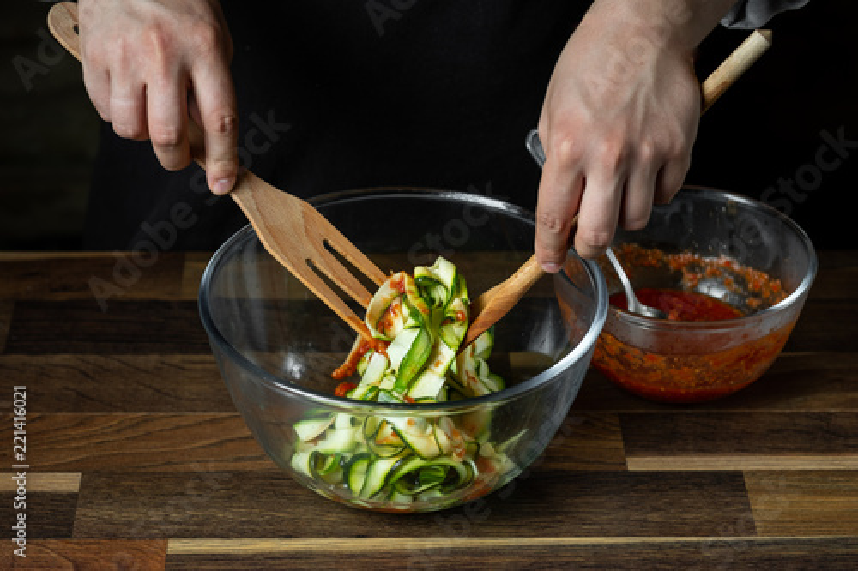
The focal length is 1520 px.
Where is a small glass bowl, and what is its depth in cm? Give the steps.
Position in the image: (718, 270)
Endpoints: (632, 391), (774, 210)
Span in the image = sqrt((774 - 632)^2 + (391 - 210)^2) = 230 px
Actual span: about 15.0 cm
Distance from the camera = focal length * actual span / span in the image = 1520 * 15.0 / 230 = 99.1 cm
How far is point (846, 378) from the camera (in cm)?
97.2
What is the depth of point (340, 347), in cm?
96.5
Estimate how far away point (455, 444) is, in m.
0.816
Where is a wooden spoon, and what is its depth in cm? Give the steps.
Position in the image: (531, 270)
Endpoints: (462, 345), (767, 30)
Span in the image = sqrt((767 - 462)^2 + (345 - 30)^2) = 438 px
Actual span: about 24.9 cm
Distance from the camera = focal length * actual span / span in the image = 1520 * 24.9 / 438 = 86.4 cm
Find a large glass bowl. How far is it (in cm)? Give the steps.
Position in the image: (313, 340)
Endpoints: (210, 340), (594, 340)
Span in the image = 594 - 210 = 384 px
Actual span: about 23.7 cm
Distance from the camera = focal length * actual span / span in the image = 1520 * 23.7 / 384 = 93.8 cm
